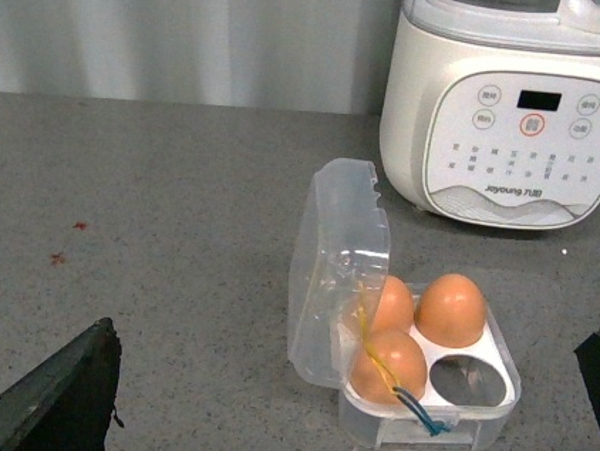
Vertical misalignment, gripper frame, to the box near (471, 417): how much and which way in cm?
down by 17.3

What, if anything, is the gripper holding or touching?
Nothing

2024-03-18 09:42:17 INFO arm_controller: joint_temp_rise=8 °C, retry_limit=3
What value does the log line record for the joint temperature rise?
The log line records a joint temperature rise of 8 °C.

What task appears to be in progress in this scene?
Opening or closing an egg container

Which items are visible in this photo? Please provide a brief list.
Eggs, a clear plastic egg container, a white kitchen appliance, a grey surface, gripper fingers

